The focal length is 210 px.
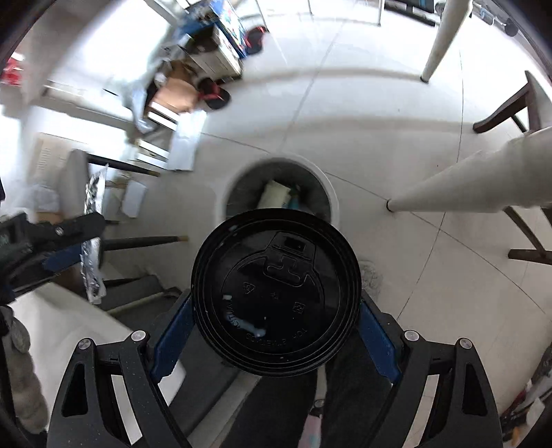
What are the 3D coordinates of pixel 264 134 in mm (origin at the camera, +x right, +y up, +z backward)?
(-37, 343, -686)

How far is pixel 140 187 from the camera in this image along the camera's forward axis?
837mm

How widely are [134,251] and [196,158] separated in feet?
1.79

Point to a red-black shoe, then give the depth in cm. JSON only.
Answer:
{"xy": [214, 93], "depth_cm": 68.9}

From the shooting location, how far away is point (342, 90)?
1.995 feet

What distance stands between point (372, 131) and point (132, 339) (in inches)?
29.54

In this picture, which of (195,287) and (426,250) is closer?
(195,287)

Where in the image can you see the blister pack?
[91, 248]

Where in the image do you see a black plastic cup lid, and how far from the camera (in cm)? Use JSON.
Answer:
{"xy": [276, 293], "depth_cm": 10.2}

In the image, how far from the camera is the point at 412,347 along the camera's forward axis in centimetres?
6.0

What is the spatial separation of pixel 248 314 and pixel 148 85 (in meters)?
0.95

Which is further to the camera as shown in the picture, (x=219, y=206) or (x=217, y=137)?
(x=217, y=137)

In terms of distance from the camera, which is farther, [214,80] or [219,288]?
[214,80]

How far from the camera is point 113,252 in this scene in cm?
92.0

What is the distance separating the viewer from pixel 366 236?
1.991 ft

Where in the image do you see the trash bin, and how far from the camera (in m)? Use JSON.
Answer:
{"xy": [331, 196], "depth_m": 0.361}

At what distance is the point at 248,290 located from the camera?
0.10 metres

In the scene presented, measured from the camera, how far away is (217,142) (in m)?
0.73

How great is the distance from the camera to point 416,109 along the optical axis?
535 millimetres

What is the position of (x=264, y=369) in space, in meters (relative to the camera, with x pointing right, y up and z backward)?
(-0.005, -0.069, -0.091)

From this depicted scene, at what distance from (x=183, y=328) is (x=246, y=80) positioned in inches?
35.94
